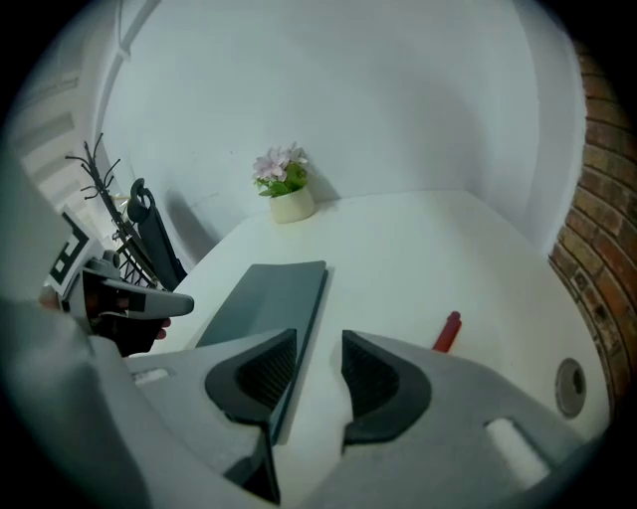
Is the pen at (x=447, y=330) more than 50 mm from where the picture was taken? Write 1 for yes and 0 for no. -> 1
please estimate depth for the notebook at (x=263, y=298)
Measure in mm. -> Around 195 mm.
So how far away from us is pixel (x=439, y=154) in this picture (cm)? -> 30.2 cm.
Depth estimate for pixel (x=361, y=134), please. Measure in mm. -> Depth: 334 mm.
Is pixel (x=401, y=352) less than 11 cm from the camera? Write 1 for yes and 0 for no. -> 1
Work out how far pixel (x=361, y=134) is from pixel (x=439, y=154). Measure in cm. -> Somewhere around 22.4 cm.
